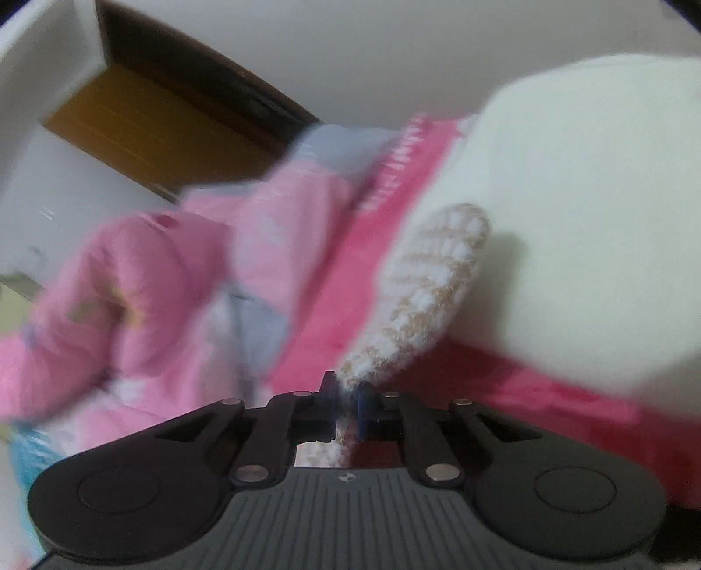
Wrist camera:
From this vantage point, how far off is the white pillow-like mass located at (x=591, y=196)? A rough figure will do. I'd say 116 mm.
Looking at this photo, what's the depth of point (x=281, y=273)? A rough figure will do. Approximately 401 mm.
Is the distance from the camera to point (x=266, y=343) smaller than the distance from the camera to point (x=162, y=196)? Yep
